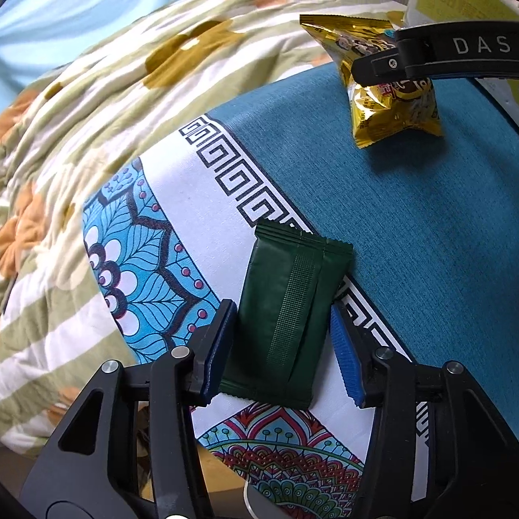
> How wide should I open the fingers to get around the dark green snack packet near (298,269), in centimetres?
4.0
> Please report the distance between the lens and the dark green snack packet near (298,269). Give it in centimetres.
10.5
